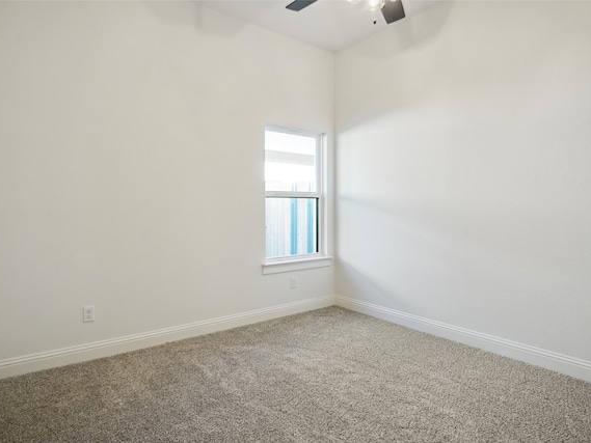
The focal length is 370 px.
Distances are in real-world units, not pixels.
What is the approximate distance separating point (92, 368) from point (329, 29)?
3.57 m

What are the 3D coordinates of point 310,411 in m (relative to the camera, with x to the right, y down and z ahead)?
(0.08, 1.04, 2.05)

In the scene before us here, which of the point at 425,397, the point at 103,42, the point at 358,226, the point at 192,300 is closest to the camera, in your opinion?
the point at 425,397

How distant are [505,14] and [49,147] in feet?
11.3

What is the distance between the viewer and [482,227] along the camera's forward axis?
9.86ft

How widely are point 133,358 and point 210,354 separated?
56 cm

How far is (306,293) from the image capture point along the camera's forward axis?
13.2ft

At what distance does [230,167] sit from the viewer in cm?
340

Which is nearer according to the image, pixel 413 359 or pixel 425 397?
pixel 425 397

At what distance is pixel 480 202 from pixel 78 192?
3044mm

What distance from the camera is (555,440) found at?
185 centimetres

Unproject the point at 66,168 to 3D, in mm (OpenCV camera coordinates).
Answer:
(-1606, -372, 2580)

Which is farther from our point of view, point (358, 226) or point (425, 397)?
point (358, 226)

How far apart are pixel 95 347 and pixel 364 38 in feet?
12.3

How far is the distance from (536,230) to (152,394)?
279 centimetres

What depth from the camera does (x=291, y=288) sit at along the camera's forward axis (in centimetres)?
389

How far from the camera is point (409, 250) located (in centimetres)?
351

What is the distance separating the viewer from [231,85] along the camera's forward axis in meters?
3.39

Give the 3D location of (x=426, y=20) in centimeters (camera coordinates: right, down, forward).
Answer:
(115, -178, 333)

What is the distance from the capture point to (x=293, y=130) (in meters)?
3.92

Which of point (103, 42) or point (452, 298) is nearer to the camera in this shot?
point (103, 42)

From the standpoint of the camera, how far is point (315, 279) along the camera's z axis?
13.5 ft

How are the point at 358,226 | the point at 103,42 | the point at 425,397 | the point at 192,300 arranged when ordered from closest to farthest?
the point at 425,397 → the point at 103,42 → the point at 192,300 → the point at 358,226
